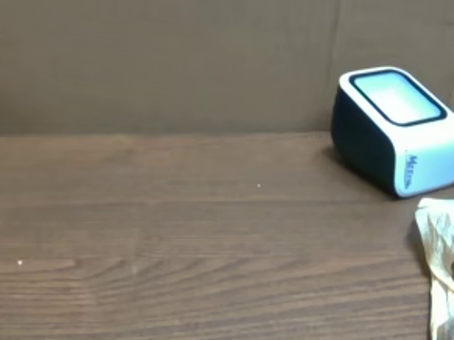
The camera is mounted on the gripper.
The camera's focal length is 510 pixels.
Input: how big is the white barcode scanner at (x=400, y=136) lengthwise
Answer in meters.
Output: Approx. 0.144m.
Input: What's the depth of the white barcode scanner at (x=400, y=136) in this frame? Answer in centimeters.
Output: Approx. 45.5cm.
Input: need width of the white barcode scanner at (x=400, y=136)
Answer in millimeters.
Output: Approx. 102mm.
